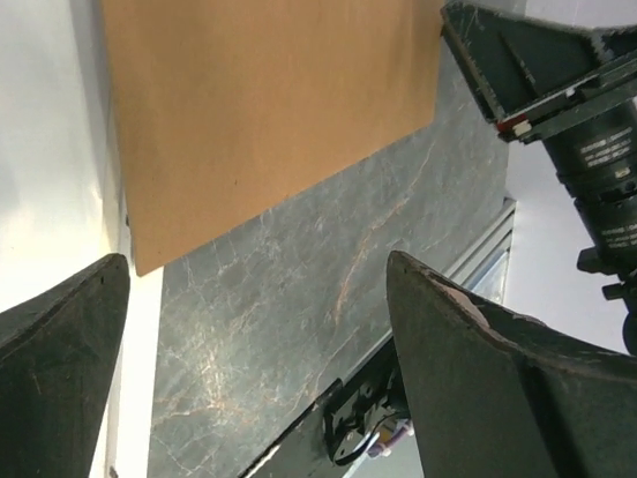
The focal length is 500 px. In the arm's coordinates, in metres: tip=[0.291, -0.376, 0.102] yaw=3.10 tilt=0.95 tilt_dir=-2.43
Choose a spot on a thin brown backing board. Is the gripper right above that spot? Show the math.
Thin brown backing board: pixel (272, 22)
Spot straight below the gripper: (128, 215)
Offset right in the image ≈ 0.088 m
Offset up in the image ≈ 0.075 m
Image right, in the arm's axes = (cos(yaw), sin(yaw)) = (cos(3.10), sin(3.10)) = (-0.999, 0.042)
Image up, in the arm's axes = (-sin(yaw), cos(yaw)) = (-0.042, -0.999)
Move = offset right × image right + offset up × image up = 0.088 × (-0.999, 0.042) + 0.075 × (-0.042, -0.999) = (-0.091, -0.071) m
New position = tip + move = (0.291, -0.376) + (-0.091, -0.071) = (0.200, -0.447) m
Distance to move = √((-0.091)² + (-0.071)²) = 0.115 m
Lined up (within 0.02 m)? 0.115 ≥ 0.02, so no
